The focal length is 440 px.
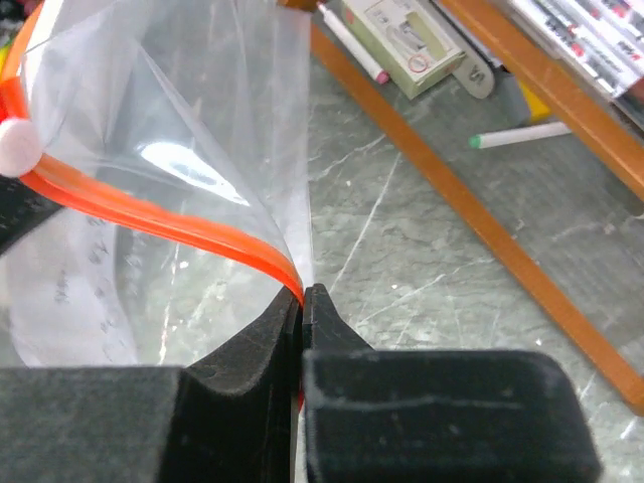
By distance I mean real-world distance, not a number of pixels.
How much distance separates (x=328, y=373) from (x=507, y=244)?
0.385 m

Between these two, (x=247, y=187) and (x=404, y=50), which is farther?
(x=247, y=187)

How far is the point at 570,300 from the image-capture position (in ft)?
1.266

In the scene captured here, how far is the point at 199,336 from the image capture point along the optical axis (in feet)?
1.343

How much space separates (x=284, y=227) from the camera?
421mm

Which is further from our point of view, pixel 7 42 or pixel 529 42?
pixel 7 42

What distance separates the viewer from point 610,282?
387 millimetres

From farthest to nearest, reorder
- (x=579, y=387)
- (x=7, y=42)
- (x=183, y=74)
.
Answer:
(x=7, y=42), (x=183, y=74), (x=579, y=387)

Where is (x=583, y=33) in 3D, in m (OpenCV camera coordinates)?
(0.156, -0.125, 0.258)

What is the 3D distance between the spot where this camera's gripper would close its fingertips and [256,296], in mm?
271

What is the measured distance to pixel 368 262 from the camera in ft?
1.345

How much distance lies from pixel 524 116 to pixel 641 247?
0.158 metres

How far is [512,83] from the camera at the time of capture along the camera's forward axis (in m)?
0.390

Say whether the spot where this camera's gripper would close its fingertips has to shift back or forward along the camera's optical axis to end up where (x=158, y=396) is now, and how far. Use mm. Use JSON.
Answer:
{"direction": "back", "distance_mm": 118}

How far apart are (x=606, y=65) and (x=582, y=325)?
21.0 centimetres

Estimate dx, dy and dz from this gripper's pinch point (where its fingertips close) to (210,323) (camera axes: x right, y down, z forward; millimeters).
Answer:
(-99, 59, 262)

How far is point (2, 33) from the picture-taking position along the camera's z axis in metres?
0.484

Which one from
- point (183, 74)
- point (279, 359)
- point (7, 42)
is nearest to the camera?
point (279, 359)

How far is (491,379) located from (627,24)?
314 millimetres

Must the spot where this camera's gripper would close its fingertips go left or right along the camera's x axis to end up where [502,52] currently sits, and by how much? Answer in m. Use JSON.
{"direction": "right", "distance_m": 0.119}

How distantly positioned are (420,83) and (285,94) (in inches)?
5.54

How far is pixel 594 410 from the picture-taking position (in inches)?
14.56

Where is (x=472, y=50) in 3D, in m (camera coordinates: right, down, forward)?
(0.137, -0.174, 0.394)

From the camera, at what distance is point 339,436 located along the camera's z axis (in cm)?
2.9

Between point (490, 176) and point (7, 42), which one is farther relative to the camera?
point (7, 42)

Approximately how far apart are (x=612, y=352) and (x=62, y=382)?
1.380 ft

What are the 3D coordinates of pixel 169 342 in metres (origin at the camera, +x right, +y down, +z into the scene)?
(-0.144, 0.095, 0.410)
